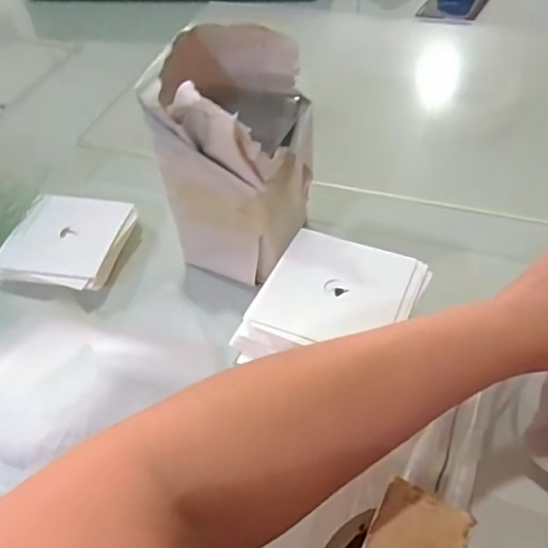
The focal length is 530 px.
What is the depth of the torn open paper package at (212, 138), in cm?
43.8
